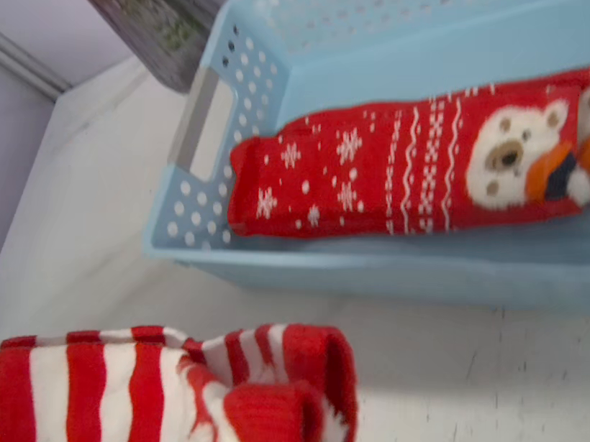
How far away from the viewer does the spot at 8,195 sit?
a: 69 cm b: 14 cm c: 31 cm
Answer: a
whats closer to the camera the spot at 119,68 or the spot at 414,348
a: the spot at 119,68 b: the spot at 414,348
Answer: b
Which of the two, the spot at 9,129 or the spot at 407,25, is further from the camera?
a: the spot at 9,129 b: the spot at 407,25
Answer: a
